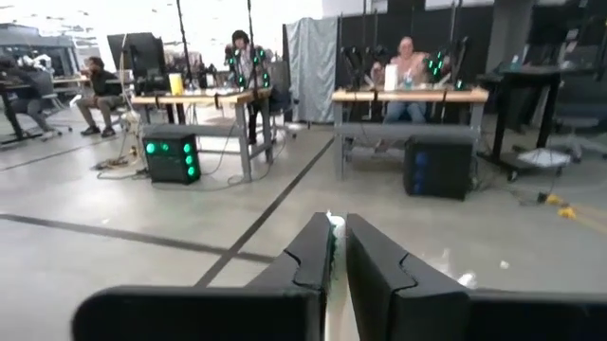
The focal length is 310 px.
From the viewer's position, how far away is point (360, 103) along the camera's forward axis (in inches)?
111.98

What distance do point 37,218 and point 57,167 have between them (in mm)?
1430

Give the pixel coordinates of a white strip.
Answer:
(339, 246)

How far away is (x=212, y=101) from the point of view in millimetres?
2768

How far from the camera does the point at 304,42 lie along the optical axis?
470.0cm

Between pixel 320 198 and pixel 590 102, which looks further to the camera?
pixel 590 102

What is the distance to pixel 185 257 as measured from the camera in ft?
6.259

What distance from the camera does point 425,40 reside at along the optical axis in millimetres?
3813

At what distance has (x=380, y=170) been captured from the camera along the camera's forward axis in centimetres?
317.4

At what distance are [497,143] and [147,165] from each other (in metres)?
3.483

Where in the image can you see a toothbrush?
(335, 225)

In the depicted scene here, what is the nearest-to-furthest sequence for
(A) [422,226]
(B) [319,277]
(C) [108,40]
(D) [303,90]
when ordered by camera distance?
(B) [319,277] → (A) [422,226] → (C) [108,40] → (D) [303,90]

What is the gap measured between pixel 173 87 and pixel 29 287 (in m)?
1.922

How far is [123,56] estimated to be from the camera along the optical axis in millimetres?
3417

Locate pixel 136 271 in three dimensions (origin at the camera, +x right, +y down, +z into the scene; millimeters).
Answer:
(-1002, 577, 1793)

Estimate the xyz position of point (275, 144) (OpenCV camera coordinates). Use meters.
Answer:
(-0.424, -0.401, 4.235)

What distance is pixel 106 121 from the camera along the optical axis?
4.501 m

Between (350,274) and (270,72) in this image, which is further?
(270,72)

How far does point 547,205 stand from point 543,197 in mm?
100
